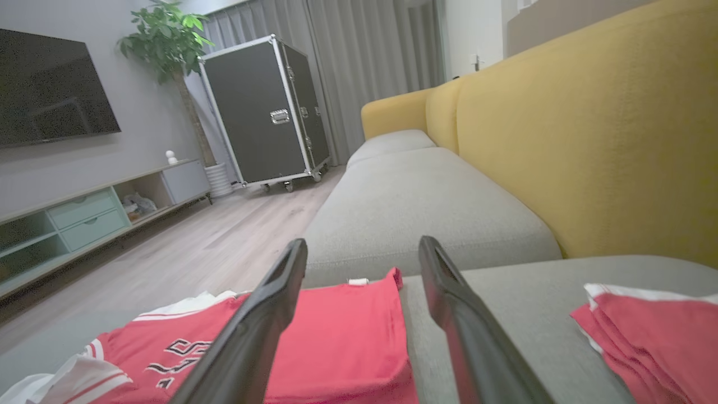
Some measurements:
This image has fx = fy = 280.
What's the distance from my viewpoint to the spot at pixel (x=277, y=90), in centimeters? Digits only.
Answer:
233.7
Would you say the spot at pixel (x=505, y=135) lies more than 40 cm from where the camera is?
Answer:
yes
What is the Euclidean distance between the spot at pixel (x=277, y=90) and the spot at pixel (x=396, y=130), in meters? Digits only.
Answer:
1.108
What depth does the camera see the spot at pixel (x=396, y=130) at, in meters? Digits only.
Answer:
2.599
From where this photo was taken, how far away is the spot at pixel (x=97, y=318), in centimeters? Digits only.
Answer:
46.8
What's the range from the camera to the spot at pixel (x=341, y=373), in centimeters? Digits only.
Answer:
24.1
